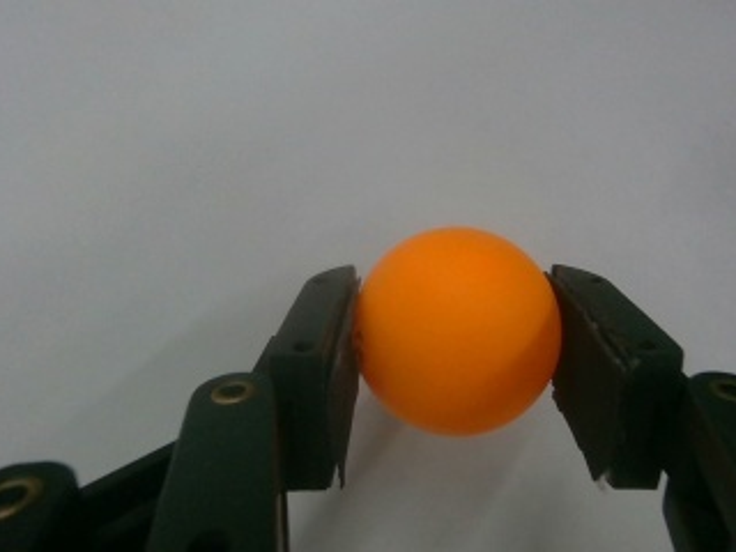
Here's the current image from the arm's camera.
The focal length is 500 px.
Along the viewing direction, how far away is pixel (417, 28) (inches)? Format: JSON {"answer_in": 8.8}
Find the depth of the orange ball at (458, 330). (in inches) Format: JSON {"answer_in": 2.8}
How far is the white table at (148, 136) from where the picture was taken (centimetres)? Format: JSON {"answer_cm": 17.3}
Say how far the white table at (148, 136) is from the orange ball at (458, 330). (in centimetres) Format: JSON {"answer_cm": 14.5}
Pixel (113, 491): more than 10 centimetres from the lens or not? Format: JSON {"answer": false}
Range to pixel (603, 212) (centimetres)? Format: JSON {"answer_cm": 17.7}
